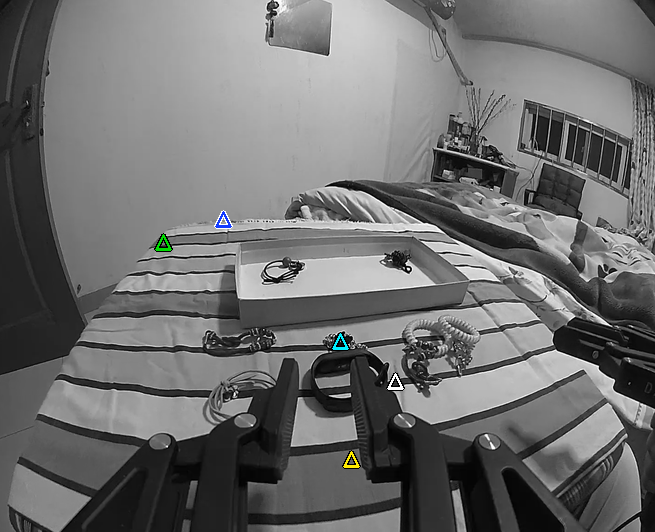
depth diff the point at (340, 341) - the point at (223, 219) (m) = -1.106
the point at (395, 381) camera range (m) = 0.224
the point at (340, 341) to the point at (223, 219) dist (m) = 1.268
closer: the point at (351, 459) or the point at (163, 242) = point at (351, 459)
